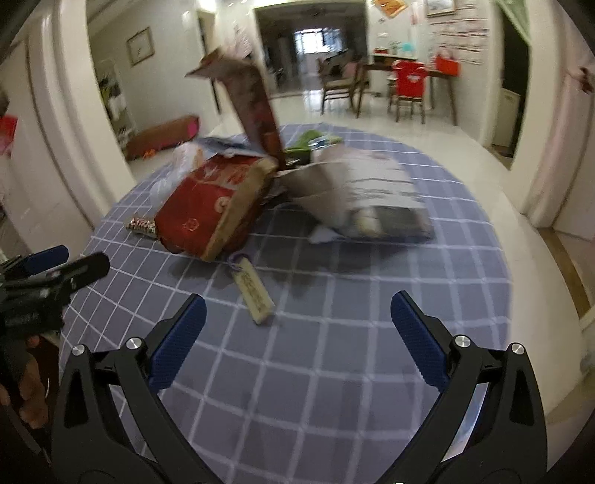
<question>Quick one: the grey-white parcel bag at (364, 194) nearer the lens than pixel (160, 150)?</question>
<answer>yes</answer>
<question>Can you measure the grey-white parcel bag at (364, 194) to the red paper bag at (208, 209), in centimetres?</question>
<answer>13.0</answer>
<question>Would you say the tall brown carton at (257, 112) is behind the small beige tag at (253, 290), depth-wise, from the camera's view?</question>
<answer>yes</answer>
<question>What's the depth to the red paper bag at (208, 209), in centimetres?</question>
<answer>18.4</answer>
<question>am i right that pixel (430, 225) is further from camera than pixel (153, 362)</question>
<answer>yes</answer>
